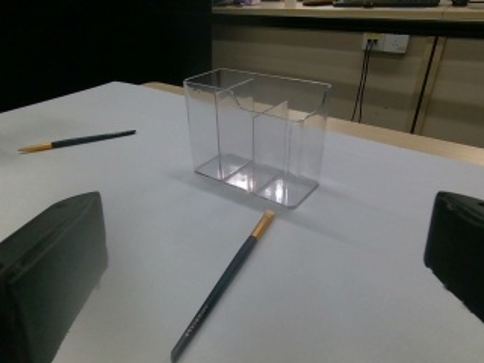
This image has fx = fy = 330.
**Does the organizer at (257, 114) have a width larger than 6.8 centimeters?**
yes

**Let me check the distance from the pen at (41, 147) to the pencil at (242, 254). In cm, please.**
~32.6 centimeters

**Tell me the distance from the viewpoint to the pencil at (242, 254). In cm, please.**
~24.5 centimeters

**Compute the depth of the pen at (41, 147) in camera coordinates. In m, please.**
~0.422 meters

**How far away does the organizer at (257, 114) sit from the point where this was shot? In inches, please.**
~10.8 inches

